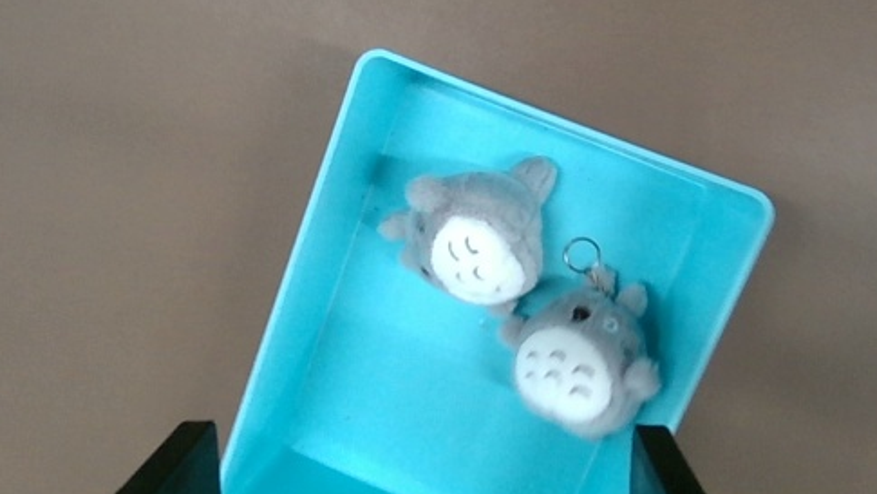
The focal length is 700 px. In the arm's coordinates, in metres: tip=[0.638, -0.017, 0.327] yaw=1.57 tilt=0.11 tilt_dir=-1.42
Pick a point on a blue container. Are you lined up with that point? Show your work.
Blue container: at (387, 471)
Where the gripper would land: (499, 255)
Error right in the image: about -0.094 m
Error up in the image: about -0.181 m
Image right, in the arm's axes = (cos(yaw), sin(yaw)) = (cos(1.57), sin(1.57)) = (0.001, 1.000)
Image up, in the arm's axes = (-sin(yaw), cos(yaw)) = (-1.000, 0.001)
Move = error right * image right + error up * image up = -0.094 * (0.001, 1.000) + (-0.181) * (-1.000, 0.001) = (0.181, -0.094) m
Target = tip + move = (0.638, -0.017) + (0.181, -0.094) = (0.819, -0.111) m
Distance to move = sqrt(0.181^2 + (-0.094)^2) = 0.204 m
Lined up (within 0.02 m)? 0.204 >= 0.02, so no
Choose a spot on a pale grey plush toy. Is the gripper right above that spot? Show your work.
Pale grey plush toy: at (469, 228)
Where the gripper would land: (499, 255)
Error right in the image: about -0.018 m
Error up in the image: about 0.018 m
Image right, in the arm's axes = (cos(yaw), sin(yaw)) = (cos(1.57), sin(1.57)) = (0.001, 1.000)
Image up, in the arm's axes = (-sin(yaw), cos(yaw)) = (-1.000, 0.001)
Move = error right * image right + error up * image up = -0.018 * (0.001, 1.000) + 0.018 * (-1.000, 0.001) = (-0.018, -0.018) m
Target = tip + move = (0.638, -0.017) + (-0.018, -0.018) = (0.620, -0.035) m
Distance to move = sqrt((-0.018)^2 + (-0.018)^2) = 0.025 m
Lined up (within 0.02 m)? 0.025 >= 0.02, so no
